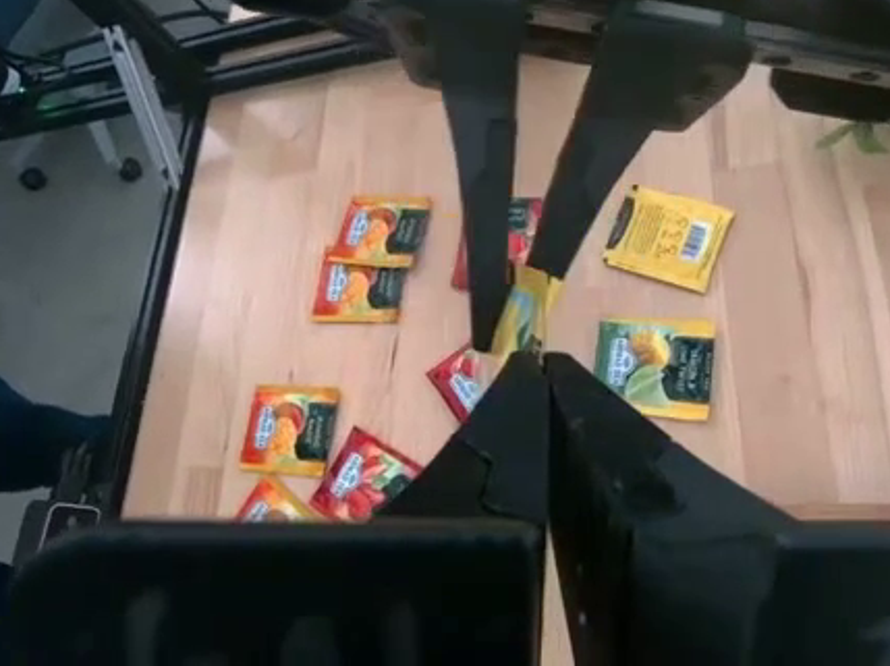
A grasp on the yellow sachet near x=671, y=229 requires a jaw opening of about 7cm.
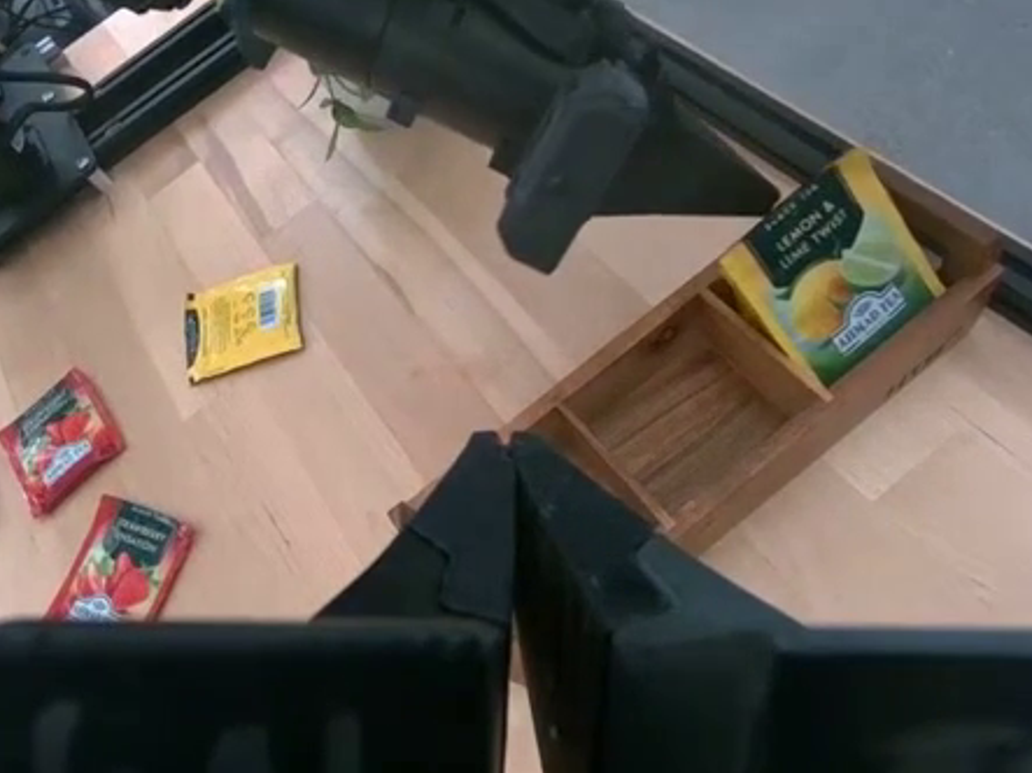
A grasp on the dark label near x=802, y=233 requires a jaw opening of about 3cm.
